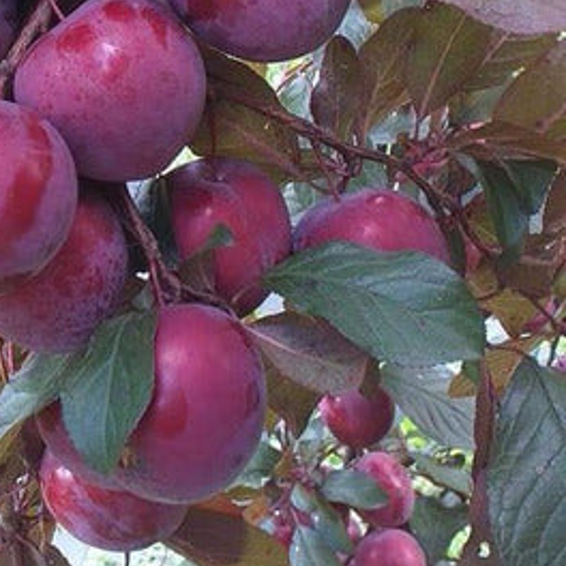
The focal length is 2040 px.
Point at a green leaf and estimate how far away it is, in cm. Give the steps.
Location: (384, 301)
Opposite edges: (277, 266), (483, 335)
Size in pixels = √((483 − 277)² + (335 − 266)²) = 217 px
True size ≈ 5.2 cm
Distance from the camera = focal length × true size / size in pixels = 2040 × 5.2 / 217 = 48.9 cm
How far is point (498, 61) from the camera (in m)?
0.596
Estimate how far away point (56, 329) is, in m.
0.483
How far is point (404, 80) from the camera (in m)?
0.578
